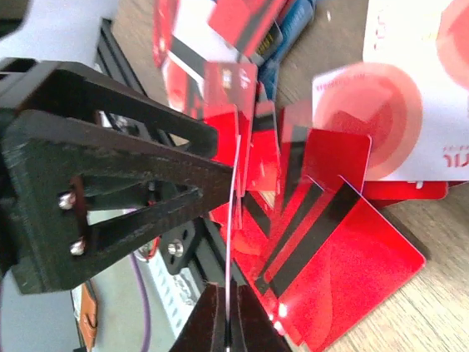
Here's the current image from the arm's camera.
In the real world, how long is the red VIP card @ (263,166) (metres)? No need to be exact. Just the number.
0.05

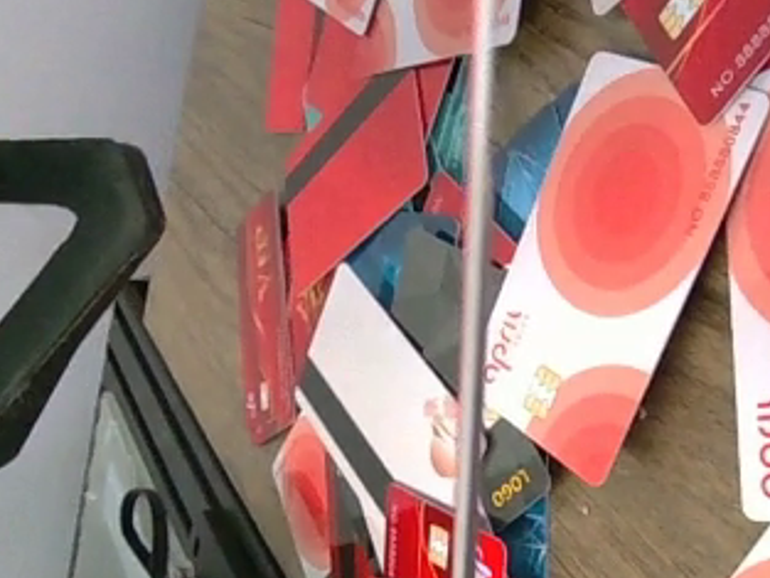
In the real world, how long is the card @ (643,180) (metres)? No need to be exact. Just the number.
0.08

